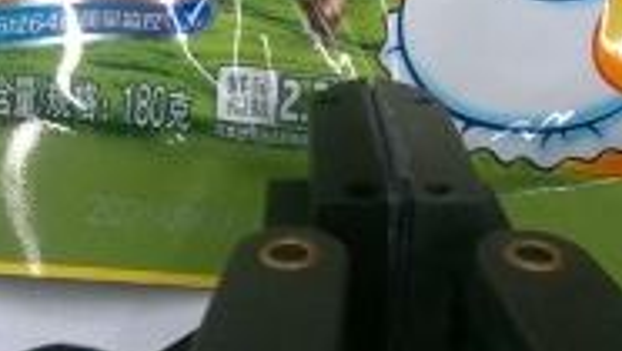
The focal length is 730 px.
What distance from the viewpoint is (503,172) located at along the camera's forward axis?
0.352 ft

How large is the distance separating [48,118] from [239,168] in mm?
29

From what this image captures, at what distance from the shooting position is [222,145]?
0.106m

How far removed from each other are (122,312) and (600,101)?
0.078 m

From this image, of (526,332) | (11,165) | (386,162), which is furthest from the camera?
(11,165)

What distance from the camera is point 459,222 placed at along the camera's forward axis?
0.078m

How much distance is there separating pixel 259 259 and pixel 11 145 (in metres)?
0.051

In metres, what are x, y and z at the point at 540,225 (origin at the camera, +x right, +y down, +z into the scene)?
(0.034, 0.007, 0.108)

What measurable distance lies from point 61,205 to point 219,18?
1.41 inches

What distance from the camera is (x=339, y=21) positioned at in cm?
11.0

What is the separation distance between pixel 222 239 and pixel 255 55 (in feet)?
0.091

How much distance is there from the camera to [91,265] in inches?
4.13

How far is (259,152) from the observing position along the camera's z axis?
0.343 feet

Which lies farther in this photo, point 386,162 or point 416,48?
point 416,48

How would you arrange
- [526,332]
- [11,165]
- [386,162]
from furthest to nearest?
[11,165] > [386,162] > [526,332]

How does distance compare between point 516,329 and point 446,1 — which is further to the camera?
point 446,1

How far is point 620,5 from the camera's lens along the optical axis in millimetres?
111

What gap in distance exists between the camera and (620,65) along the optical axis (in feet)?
0.360

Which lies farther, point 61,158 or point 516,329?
point 61,158

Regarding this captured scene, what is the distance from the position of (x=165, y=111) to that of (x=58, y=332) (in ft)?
0.117

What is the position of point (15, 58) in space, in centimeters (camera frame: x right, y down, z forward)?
(-4.3, -1.7, 10.7)

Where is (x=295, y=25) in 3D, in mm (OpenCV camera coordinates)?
(-2, -23, 109)

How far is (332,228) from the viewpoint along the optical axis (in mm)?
79
